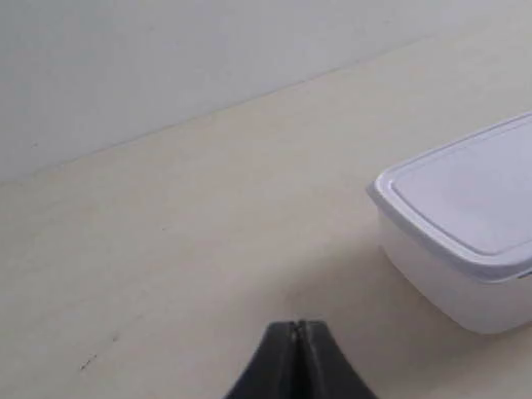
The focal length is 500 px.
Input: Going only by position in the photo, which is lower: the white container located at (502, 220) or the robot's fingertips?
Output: the robot's fingertips
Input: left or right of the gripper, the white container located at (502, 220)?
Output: right
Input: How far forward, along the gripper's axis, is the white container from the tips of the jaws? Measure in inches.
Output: 7.3
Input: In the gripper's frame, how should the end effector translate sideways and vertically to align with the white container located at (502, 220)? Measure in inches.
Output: right: 4.9 / down: 1.3
